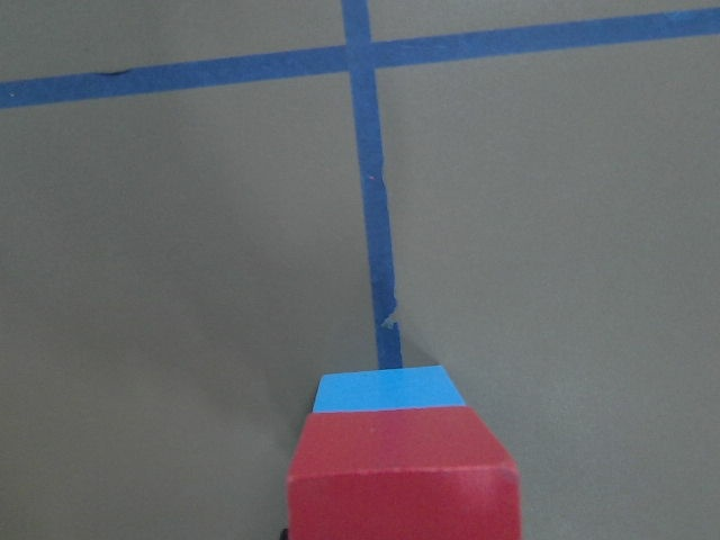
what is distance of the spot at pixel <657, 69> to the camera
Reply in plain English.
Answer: The depth at the spot at pixel <657, 69> is 20.5 centimetres.
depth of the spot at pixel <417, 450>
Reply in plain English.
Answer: The depth at the spot at pixel <417, 450> is 12.5 centimetres.
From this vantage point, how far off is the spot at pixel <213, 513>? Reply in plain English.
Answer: Measured from the camera, the spot at pixel <213, 513> is 21.9 centimetres away.
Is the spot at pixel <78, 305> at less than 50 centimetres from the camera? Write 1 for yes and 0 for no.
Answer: 1
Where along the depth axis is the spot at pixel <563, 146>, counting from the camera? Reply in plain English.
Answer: The estimated depth of the spot at pixel <563, 146> from the camera is 20.7 centimetres.
